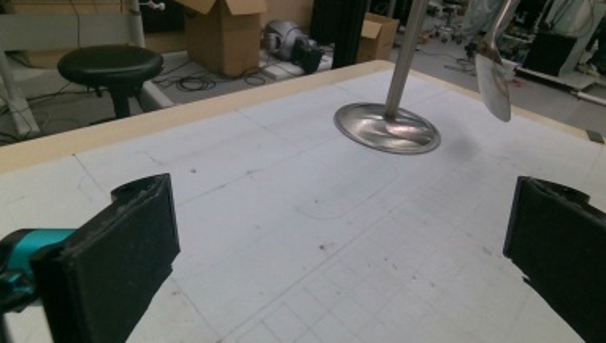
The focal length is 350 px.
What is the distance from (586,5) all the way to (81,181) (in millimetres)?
4111

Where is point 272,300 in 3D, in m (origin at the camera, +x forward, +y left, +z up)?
(0.237, 0.021, -0.089)

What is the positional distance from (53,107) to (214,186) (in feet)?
5.959

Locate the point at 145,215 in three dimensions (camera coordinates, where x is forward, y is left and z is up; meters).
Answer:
(0.071, 0.033, -0.009)

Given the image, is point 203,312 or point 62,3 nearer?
point 203,312

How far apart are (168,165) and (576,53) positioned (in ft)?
13.278

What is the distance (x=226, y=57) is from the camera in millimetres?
2237

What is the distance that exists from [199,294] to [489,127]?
1.614 feet

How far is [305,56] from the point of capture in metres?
2.489

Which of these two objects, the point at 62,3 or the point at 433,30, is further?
the point at 433,30

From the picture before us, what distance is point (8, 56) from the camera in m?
1.981

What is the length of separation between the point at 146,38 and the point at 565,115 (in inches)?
125.82

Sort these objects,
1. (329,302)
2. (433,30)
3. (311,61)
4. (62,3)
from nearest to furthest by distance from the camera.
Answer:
(329,302)
(62,3)
(311,61)
(433,30)

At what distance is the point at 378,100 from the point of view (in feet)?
1.862

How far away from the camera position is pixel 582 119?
2615 millimetres

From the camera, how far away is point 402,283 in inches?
10.27

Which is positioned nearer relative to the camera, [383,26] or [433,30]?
[383,26]

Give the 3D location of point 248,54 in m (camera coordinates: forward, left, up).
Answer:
(2.333, 0.370, 0.791)

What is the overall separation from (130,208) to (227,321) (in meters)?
0.178

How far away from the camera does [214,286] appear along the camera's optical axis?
0.791 ft

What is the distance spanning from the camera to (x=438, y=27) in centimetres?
412.4

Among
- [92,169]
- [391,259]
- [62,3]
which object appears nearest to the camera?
[391,259]

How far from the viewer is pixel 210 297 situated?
0.233m
